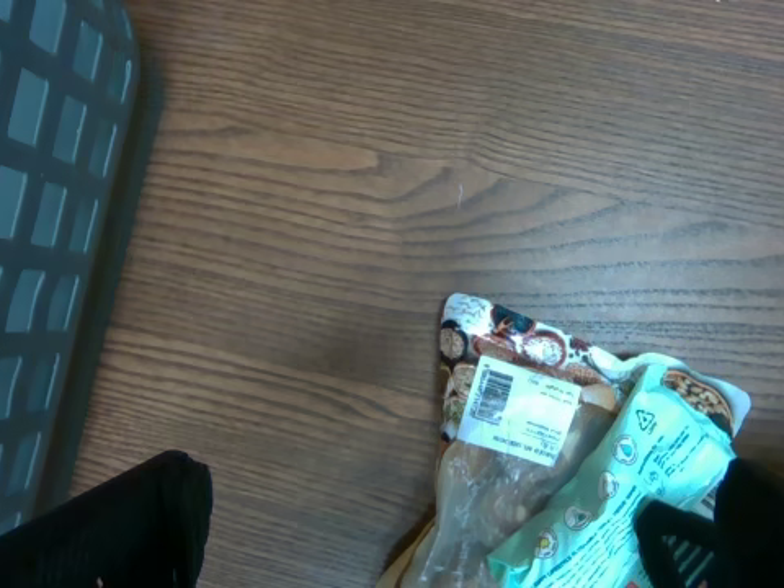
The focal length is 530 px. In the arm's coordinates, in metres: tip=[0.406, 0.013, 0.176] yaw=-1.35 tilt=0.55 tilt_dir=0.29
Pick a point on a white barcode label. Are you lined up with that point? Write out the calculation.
White barcode label: at (521, 402)
Where the gripper would land: (467, 399)
Gap right in the picture ≈ 0.025 m
Gap up in the picture ≈ 0.000 m
Picture right, in the arm's axes = (cos(yaw), sin(yaw)) = (cos(-1.35), sin(-1.35)) = (0.219, -0.976)
Picture up, in the arm's axes = (-sin(yaw), cos(yaw)) = (0.976, 0.219)
Move = gap right · picture right + gap up · picture up = 0.025 · (0.219, -0.976) + 0.000 · (0.976, 0.219) = (0.005, -0.024) m
Goal = tip + move = (0.406, 0.013) + (0.005, -0.024) = (0.411, -0.011) m
Length of the move = √(0.005² + (-0.024)²) = 0.025 m
Lined up (within 0.02 m)? 0.025 ≥ 0.02, so no
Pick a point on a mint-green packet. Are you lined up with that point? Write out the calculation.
Mint-green packet: at (659, 459)
Where the gripper would land: (467, 399)
Gap right in the picture ≈ 0.084 m
Gap up in the picture ≈ -0.024 m
Picture right, in the arm's axes = (cos(yaw), sin(yaw)) = (cos(-1.35), sin(-1.35)) = (0.219, -0.976)
Picture up, in the arm's axes = (-sin(yaw), cos(yaw)) = (0.976, 0.219)
Move = gap right · picture right + gap up · picture up = 0.084 · (0.219, -0.976) + (-0.024) · (0.976, 0.219) = (-0.005, -0.087) m
Goal = tip + move = (0.406, 0.013) + (-0.005, -0.087) = (0.401, -0.074) m
Length of the move = √((-0.005)² + (-0.087)²) = 0.087 m
Lined up (within 0.02 m)? 0.087 ≥ 0.02, so no
